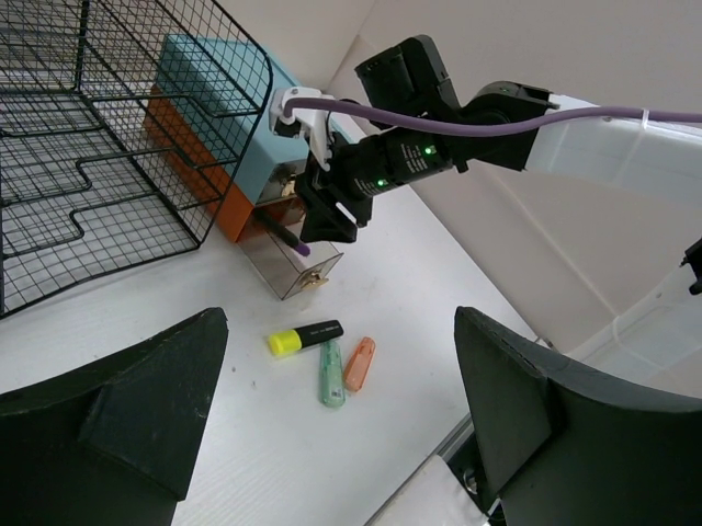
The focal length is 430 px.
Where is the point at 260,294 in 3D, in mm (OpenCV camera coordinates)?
(-118, 31, 543)

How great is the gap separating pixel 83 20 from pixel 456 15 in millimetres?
608

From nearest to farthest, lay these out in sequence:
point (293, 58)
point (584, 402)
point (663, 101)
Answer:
point (584, 402)
point (663, 101)
point (293, 58)

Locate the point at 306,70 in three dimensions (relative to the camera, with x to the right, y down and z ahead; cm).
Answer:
(-10.2, -42.8, 91.9)

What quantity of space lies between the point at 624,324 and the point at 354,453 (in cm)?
31.4

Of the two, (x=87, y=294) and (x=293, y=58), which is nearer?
(x=87, y=294)

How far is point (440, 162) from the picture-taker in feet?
1.278

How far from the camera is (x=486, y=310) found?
2.568 ft

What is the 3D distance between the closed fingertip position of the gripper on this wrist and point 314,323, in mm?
416

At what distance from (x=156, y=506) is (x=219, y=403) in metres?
0.358

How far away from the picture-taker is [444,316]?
2.330ft

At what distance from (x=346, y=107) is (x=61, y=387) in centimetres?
32.6

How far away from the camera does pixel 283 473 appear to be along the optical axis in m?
0.424

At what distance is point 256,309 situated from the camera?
52.6 cm

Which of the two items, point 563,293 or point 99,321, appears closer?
point 99,321

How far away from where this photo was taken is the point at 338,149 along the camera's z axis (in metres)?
0.435

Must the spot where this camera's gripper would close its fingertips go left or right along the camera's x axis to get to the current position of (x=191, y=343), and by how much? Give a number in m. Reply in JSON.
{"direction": "left", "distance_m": 0.039}

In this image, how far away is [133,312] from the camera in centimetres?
44.3

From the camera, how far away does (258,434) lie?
43.5 centimetres

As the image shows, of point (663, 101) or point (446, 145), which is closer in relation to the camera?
point (446, 145)

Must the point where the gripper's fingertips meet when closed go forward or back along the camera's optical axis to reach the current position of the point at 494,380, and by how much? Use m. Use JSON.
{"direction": "back", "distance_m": 0.043}

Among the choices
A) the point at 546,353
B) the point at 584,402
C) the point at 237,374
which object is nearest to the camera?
the point at 584,402

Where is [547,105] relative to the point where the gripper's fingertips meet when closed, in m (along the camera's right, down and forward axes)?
(0.158, -0.145, 0.185)

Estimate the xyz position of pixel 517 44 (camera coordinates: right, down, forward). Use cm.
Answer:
(28.3, -39.0, 73.7)

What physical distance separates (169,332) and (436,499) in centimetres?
47.3

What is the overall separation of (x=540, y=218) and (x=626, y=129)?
1.568 ft

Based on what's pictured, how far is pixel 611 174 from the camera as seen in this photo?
1.135ft
